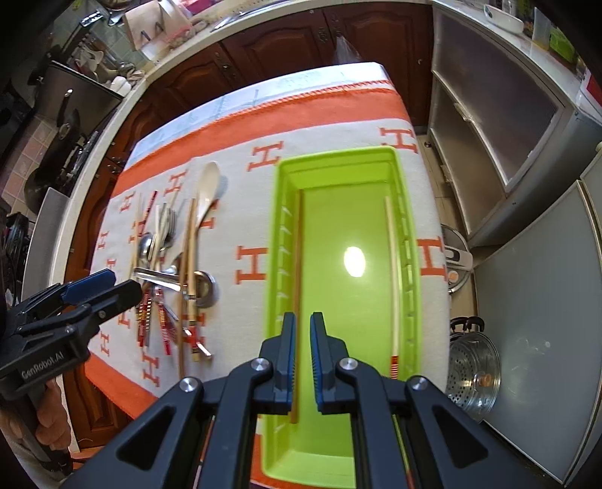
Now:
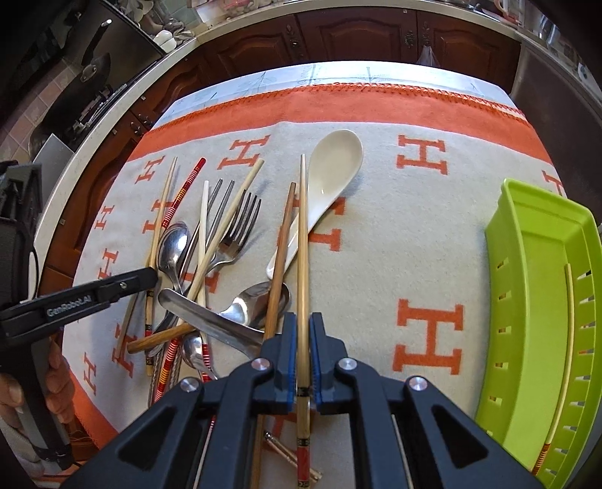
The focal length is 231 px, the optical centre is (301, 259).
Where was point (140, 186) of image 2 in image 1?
[123, 214]
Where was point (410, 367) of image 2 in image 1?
[244, 281]
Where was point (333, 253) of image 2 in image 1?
[210, 229]
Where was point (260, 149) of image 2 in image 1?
[183, 179]
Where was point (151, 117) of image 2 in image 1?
[122, 157]
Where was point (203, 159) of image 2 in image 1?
[156, 191]
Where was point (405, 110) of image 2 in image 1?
[265, 125]
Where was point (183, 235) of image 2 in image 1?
[149, 238]
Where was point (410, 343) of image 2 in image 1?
[243, 268]
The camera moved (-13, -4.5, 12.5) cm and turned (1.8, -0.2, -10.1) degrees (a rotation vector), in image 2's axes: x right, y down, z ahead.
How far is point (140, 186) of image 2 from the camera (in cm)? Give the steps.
In image 1: (123, 214)
Lens distortion: too large to triangulate
Estimated depth ≈ 25.8 cm
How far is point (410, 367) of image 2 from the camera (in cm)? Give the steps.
In image 1: (244, 281)
Lens distortion: too large to triangulate
Estimated depth ≈ 11.6 cm
